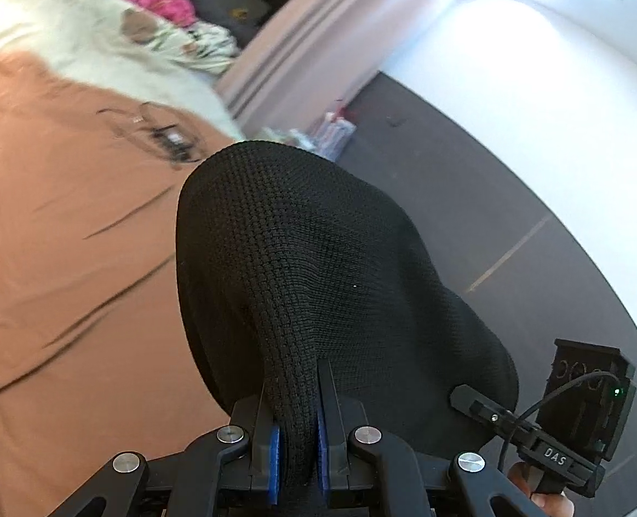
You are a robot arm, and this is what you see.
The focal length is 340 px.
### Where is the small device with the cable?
It is lying on the orange bedspread.

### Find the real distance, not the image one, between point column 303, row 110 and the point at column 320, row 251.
1771 millimetres

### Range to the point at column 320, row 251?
123 millimetres

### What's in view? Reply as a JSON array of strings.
["black knitted fabric item", "gripper", "orange bedspread", "small dark device with cable", "pink curtain", "grey floor", "white wall", "pink cloth", "hand"]

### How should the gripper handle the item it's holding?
Keep it pinched, lower it gently

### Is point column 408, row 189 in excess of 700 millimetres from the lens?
yes

